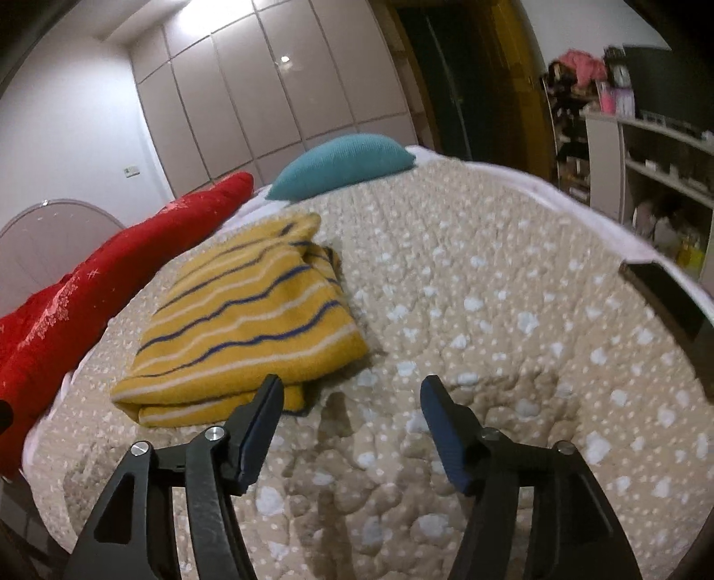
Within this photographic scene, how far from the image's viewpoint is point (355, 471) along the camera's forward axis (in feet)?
0.394

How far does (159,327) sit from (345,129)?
6.747ft

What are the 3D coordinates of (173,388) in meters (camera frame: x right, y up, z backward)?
(-0.121, -0.056, -0.151)

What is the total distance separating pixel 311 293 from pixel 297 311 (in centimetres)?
1.5

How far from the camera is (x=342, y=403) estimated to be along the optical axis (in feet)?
0.516

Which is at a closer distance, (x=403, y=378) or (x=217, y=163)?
(x=403, y=378)

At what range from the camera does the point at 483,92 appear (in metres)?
2.104

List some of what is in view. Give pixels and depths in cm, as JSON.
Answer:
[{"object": "folded garment", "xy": [245, 321], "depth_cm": 18.0}]

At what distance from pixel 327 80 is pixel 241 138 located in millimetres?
800

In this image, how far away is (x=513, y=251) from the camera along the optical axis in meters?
0.223

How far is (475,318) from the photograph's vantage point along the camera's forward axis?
0.579ft

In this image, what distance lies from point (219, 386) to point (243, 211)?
98.1 centimetres

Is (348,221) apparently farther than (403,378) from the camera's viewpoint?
Yes

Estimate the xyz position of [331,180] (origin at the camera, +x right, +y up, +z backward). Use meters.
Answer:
(-0.056, 0.338, -0.684)

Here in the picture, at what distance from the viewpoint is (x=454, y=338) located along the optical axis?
169 millimetres

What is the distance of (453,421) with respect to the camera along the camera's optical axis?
0.264ft

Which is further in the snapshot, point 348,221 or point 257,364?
point 348,221

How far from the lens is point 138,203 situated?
152.1 centimetres
